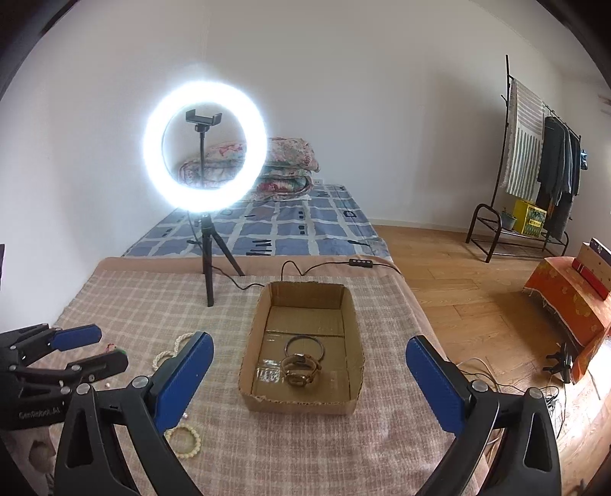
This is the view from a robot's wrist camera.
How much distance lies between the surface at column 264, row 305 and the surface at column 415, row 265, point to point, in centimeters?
Straight line: 114.1 centimeters.
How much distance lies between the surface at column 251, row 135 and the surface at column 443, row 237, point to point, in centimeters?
Straight line: 181.2 centimeters.
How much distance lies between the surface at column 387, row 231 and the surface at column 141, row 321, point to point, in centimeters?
Straight line: 166.9 centimeters.
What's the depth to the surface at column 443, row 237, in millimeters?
It's 1699 millimeters away.
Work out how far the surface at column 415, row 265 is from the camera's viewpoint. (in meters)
It's roughly 1.322 meters from the lens.
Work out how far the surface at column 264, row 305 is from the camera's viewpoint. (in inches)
Somewhere near 17.9 inches.
